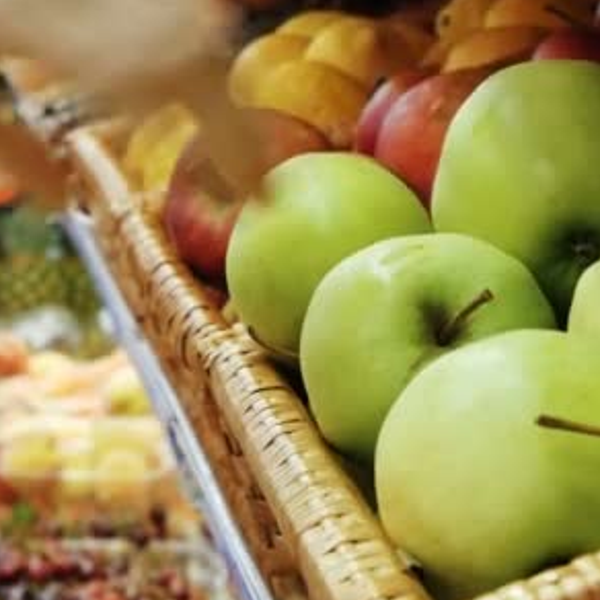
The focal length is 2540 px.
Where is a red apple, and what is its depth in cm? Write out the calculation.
Position in the image: (212, 196)
Endpoints: (175, 247), (290, 118)
Span in pixels = sqrt((290 - 175)**2 + (247 - 118)**2) = 173 px
True span ~ 6.8 cm
Depth = focal length * true span / span in pixels = 2540 * 6.8 / 173 = 99.8 cm
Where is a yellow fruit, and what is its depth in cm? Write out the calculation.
Position in the image: (315, 97)
Endpoints: (264, 77), (360, 116)
Span in pixels = sqrt((360 - 264)**2 + (116 - 77)**2) = 104 px
True span ~ 4.6 cm
Depth = focal length * true span / span in pixels = 2540 * 4.6 / 104 = 112.3 cm
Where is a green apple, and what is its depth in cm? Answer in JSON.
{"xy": [508, 463], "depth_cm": 74.0}
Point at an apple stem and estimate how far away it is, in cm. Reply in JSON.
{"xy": [590, 430], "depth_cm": 73.6}
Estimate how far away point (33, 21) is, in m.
0.644
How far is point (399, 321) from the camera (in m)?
0.813
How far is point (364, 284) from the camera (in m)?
0.823
